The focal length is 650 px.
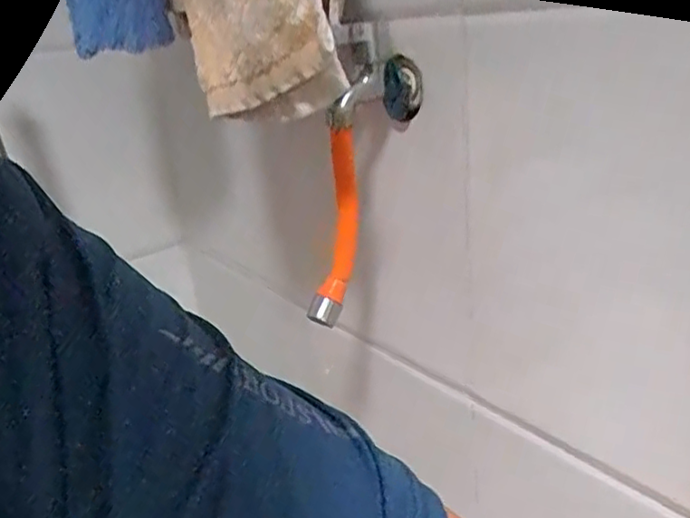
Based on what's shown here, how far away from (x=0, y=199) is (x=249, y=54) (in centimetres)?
18.3

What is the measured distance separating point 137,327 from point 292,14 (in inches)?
8.21

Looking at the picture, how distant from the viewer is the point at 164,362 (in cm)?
21.2

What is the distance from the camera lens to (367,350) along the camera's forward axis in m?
0.623

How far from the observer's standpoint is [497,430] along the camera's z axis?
506 millimetres

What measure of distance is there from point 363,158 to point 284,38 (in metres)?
0.193

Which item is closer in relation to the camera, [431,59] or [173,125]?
[431,59]

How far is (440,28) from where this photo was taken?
1.464ft

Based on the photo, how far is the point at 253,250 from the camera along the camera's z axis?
2.504 ft

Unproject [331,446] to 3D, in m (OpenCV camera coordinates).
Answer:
(-0.005, 0.066, 0.227)

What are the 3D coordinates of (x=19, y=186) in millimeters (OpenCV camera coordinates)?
(-107, -24, 213)

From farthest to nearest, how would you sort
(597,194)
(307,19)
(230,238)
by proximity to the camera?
(230,238) → (597,194) → (307,19)

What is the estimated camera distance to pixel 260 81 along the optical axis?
377mm

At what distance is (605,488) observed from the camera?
43.7 centimetres

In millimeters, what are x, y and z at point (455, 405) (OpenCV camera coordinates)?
(92, 121, 537)

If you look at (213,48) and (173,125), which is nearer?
(213,48)

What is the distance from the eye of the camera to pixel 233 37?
0.369 meters

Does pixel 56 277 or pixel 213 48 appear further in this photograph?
pixel 213 48

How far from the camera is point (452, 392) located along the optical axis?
1.768 ft

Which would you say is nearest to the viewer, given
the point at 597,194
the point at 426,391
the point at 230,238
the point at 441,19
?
the point at 597,194

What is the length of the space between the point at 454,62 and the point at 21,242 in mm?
315

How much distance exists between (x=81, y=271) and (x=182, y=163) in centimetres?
65.9

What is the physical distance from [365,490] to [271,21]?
9.99 inches
